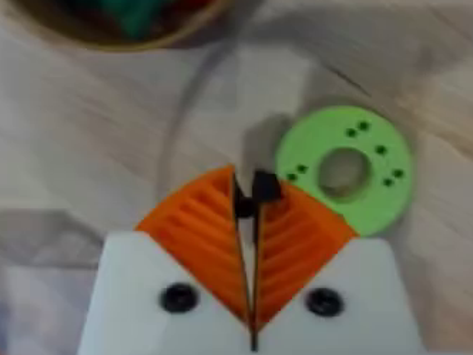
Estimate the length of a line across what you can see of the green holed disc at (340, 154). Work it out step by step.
Physical size ≈ 8.7 cm
Endpoints: (298, 124), (407, 202)
Apparent size = √((407 - 298)² + (202 - 124)²) = 134 px
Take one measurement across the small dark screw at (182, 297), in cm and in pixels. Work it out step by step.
Physical size ≈ 1.1 cm
Endpoints: (160, 297), (198, 297)
Apparent size = 198 - 160 = 38 px
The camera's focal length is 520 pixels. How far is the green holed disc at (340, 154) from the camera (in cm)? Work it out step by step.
Depth = focal length · physical size / apparent size = 520 · 8.7 / 134 = 33.8 cm
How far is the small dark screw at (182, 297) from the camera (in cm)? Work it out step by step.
Depth = focal length · physical size / apparent size = 520 · 1.1 / 38 = 15.1 cm
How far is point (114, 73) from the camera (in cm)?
35.5
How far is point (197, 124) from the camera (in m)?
0.358
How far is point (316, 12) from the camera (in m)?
0.337
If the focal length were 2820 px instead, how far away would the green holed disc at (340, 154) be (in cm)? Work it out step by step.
Depth = focal length · physical size / apparent size = 2820 · 8.7 / 134 = 183.1 cm
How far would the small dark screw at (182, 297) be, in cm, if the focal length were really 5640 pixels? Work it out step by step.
Depth = focal length · physical size / apparent size = 5640 · 1.1 / 38 = 163.3 cm
